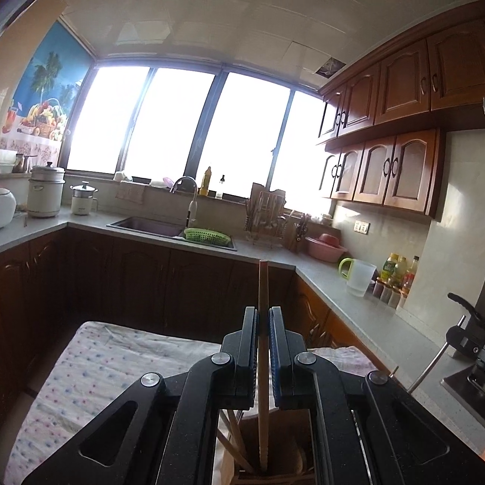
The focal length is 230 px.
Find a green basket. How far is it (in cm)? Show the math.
Location: (206, 236)
Endpoints: (184, 232), (230, 240)
Span in the image = √((230 − 184)² + (240 − 232)²) = 47 px
True span ≈ 28.6 cm
Depth = focal length × true span / span in the image = 230 × 28.6 / 47 = 140.0 cm
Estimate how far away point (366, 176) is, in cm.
122.9
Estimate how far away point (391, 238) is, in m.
1.313
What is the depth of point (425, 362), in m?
0.521
